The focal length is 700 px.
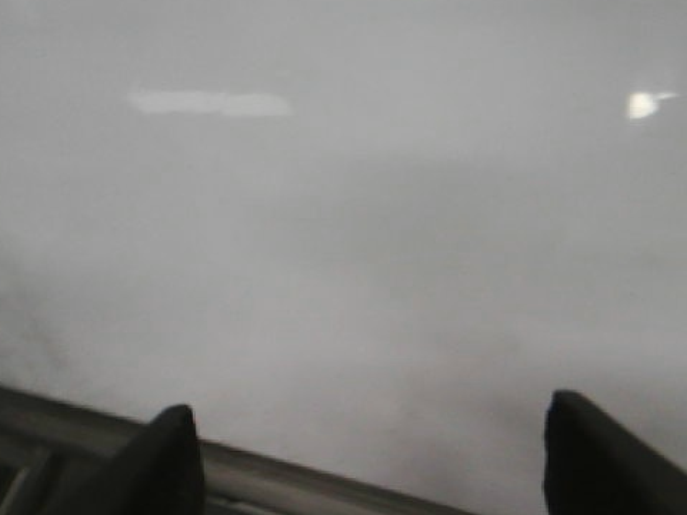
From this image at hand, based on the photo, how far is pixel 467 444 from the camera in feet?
0.70

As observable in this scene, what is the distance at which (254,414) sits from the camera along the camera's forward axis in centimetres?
24.6

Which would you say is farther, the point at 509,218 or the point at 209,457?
the point at 209,457

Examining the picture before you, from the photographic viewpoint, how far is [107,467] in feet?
0.31

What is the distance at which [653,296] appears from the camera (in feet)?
0.56

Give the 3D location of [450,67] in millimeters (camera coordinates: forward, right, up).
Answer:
(178, 27, 48)

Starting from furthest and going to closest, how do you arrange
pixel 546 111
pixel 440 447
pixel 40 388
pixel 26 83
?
pixel 40 388 → pixel 26 83 → pixel 440 447 → pixel 546 111

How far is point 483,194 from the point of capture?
184mm

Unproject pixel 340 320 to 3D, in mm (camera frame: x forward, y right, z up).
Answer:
(218, -1, -20)

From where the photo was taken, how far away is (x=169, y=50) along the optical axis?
21.7cm

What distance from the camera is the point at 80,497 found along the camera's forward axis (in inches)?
3.40

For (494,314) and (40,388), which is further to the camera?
(40,388)

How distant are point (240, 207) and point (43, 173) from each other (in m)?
0.09

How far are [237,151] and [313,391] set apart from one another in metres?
0.08

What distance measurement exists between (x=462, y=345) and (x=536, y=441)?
36 mm

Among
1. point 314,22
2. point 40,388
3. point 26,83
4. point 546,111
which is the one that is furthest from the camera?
point 40,388

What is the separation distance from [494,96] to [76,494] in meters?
0.13

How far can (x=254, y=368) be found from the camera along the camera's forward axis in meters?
0.24

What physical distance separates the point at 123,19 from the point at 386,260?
11.1 centimetres

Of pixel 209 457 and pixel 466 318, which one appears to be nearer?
pixel 466 318

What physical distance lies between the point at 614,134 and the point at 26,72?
195mm

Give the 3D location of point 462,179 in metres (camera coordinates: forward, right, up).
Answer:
(0.185, 0.032, 0.021)

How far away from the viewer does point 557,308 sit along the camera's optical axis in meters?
0.18
